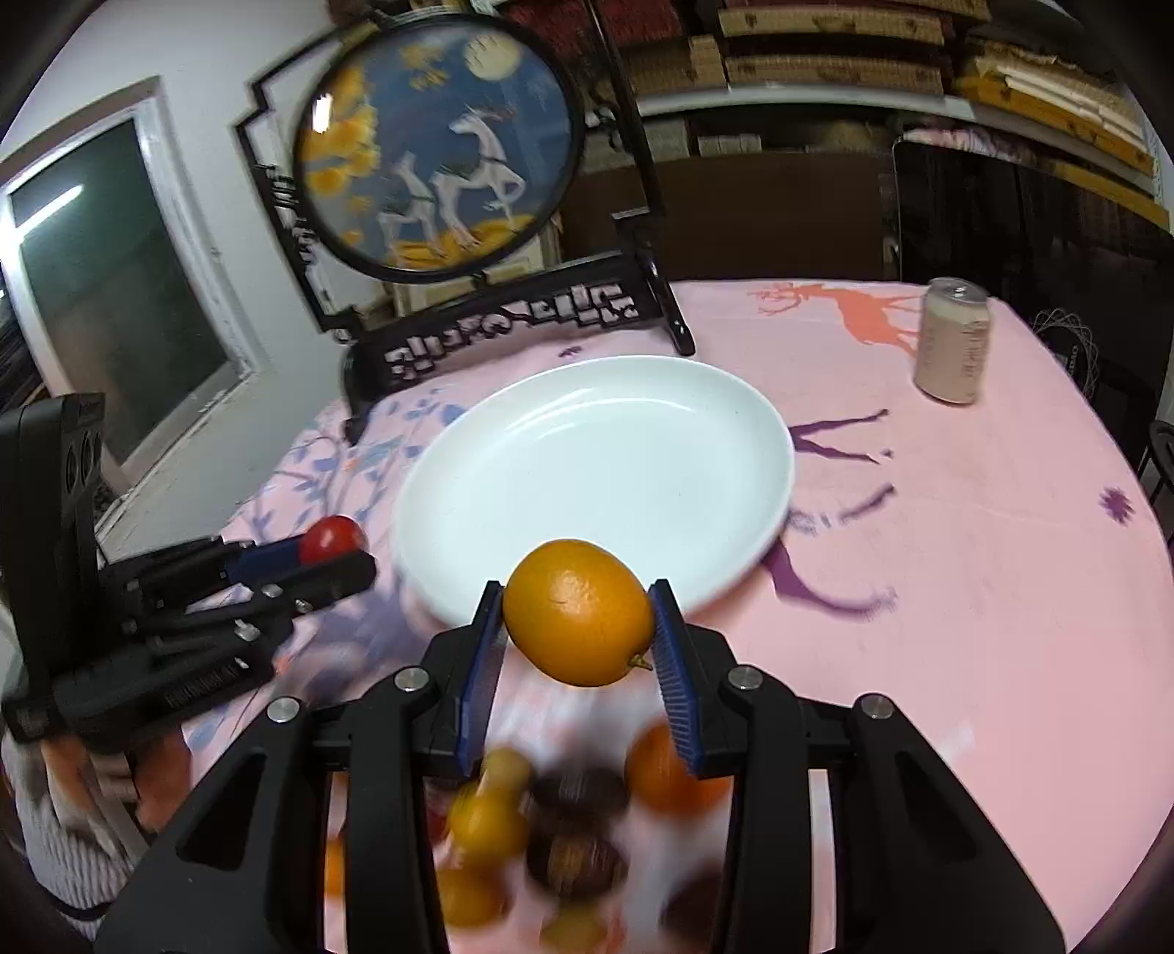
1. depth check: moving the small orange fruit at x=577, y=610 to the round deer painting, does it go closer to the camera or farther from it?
Farther.
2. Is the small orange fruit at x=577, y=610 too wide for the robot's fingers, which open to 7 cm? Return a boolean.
False
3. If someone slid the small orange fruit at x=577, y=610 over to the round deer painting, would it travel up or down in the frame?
Up.
